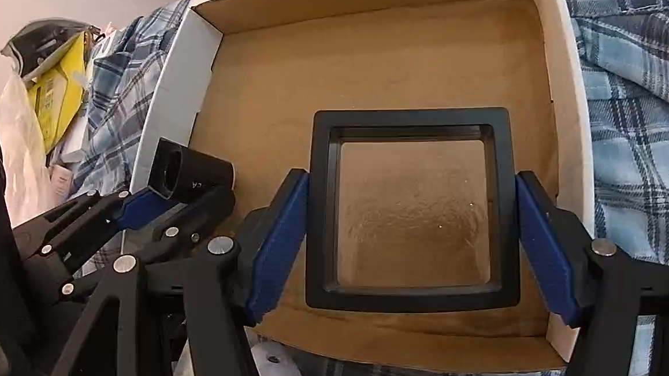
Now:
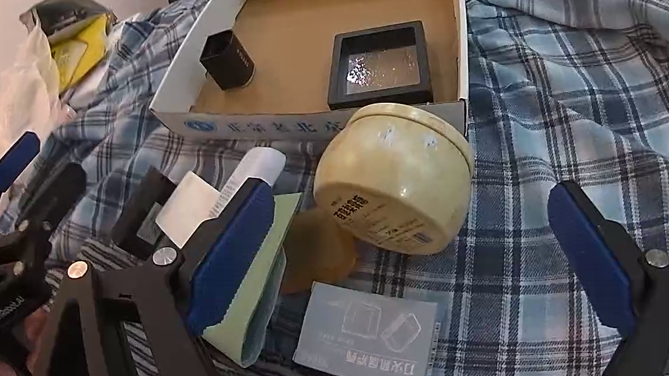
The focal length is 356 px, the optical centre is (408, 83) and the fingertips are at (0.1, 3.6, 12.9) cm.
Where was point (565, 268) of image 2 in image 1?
out of view
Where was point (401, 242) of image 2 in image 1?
out of view
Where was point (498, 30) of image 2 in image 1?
[617, 139]
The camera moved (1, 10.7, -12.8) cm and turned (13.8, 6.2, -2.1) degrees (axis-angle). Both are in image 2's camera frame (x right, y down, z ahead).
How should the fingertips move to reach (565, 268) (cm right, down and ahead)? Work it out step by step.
In image 1: out of view, so can't triangulate
Depth by eye ≈ 15.0 cm
Right of the camera ≈ 8.0 cm
Down from the camera ≈ 9.4 cm
Offset = (right, down, depth) - fingertips = (8.0, 9.4, 15.0) - (0.1, 3.6, 12.9) = (7.9, 5.8, 2.1) cm
Is that point where the fingertips would close? no
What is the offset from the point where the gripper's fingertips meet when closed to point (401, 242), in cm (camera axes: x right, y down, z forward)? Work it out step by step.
In image 1: out of view, so can't triangulate
Depth by eye ≈ 15.9 cm
Right of the camera ≈ -0.3 cm
Down from the camera ≈ 7.6 cm
Offset = (right, down, depth) - fingertips = (-0.3, 7.6, 15.9) - (0.1, 3.6, 12.9) = (-0.4, 4.0, 3.0) cm
Is that point where the fingertips would close? no
